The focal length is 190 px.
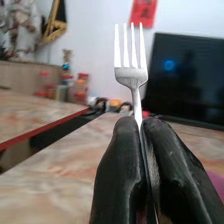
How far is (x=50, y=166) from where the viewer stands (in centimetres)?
41.1

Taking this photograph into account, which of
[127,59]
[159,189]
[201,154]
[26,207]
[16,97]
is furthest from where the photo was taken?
[16,97]

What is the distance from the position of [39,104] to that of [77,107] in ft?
0.620

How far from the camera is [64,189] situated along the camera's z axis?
1.116 ft

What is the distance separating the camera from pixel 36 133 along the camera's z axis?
23.95 inches

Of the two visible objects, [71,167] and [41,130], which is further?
[41,130]

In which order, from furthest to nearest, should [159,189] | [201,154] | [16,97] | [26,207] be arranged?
[16,97] → [201,154] → [26,207] → [159,189]

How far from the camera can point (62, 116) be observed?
31.52 inches

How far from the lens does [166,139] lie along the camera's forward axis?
0.070 m

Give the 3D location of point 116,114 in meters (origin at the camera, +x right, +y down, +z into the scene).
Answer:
(0.022, 0.013, 0.914)

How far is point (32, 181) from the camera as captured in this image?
352mm

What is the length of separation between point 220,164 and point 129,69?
0.494 m

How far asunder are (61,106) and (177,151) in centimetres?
93.9

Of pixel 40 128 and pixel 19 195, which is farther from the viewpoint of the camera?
pixel 40 128

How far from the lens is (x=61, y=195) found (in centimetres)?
32.2

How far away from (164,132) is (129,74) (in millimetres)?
62

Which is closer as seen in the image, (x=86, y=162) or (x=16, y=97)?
(x=86, y=162)

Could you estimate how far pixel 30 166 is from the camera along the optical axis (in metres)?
0.401

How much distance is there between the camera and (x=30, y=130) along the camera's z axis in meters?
0.591

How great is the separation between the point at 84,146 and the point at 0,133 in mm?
238

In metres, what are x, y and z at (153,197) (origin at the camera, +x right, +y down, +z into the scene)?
(0.015, 0.031, 0.067)

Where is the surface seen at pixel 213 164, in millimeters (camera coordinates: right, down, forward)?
(269, 141, 487)

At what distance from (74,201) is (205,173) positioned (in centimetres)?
29.4
